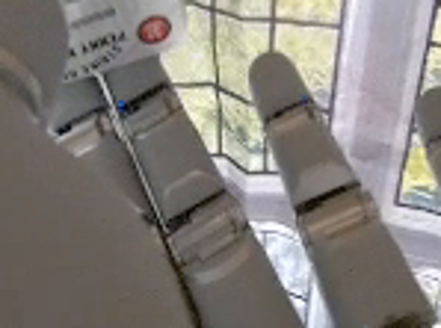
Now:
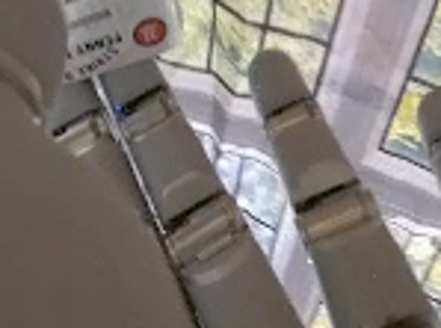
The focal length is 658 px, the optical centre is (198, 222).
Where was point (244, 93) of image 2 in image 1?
[255, 168]
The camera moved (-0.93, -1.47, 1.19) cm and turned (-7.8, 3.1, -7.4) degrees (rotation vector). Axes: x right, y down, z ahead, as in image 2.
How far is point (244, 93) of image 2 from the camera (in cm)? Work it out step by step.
In image 1: (255, 168)
Lens distortion: small, but non-square pixels can throw off triangulation
Depth by eye ≈ 58.2 cm
